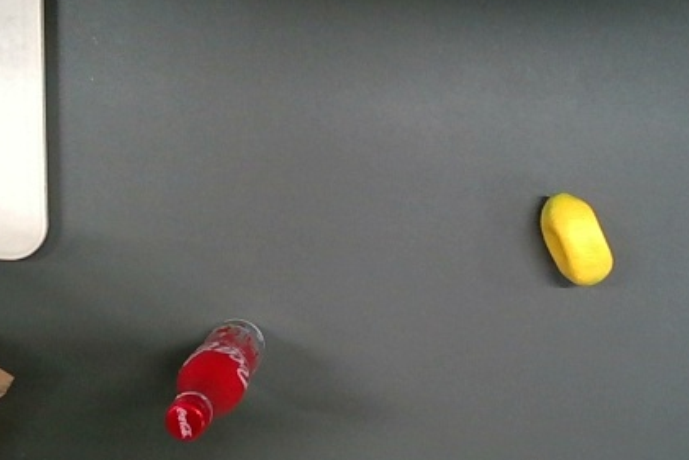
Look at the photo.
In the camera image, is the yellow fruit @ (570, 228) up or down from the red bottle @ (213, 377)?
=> Up
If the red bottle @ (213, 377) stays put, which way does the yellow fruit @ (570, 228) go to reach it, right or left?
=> Left
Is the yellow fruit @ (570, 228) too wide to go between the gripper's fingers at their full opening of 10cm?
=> No
